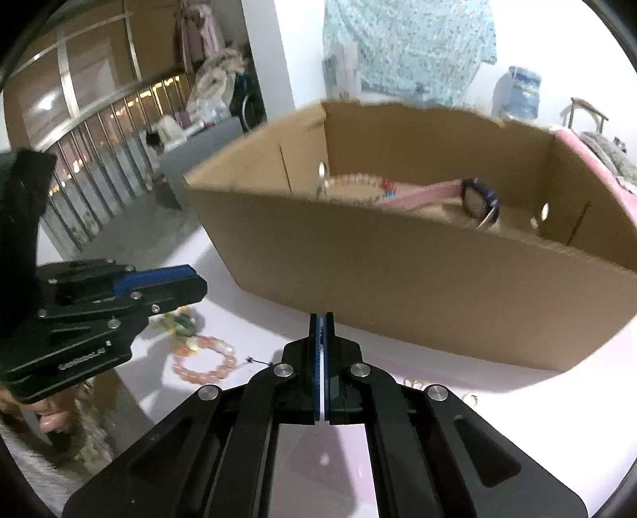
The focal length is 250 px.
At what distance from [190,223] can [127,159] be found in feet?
4.369

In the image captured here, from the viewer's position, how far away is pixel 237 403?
6.7 centimetres

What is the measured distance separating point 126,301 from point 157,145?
1.817 meters

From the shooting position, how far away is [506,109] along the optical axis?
1.143 metres

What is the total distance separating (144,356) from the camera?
178 mm

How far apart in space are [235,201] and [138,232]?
1709 millimetres

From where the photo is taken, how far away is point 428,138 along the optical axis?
23.3cm

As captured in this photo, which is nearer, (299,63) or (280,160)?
(280,160)

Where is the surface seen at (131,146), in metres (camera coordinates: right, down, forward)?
(-1.798, -1.070, 1.550)

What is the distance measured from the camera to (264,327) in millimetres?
189

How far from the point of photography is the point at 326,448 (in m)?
0.120

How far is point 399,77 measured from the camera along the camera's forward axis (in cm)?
143.0

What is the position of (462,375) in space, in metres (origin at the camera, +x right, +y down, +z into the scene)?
(0.094, 0.078, 0.136)

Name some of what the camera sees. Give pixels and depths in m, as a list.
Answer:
- watch (478, 199): 0.209 m

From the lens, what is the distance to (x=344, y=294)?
0.490ft

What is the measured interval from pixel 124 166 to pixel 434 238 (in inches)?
100.46

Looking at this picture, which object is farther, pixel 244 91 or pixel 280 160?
pixel 244 91

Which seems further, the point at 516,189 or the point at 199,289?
the point at 516,189
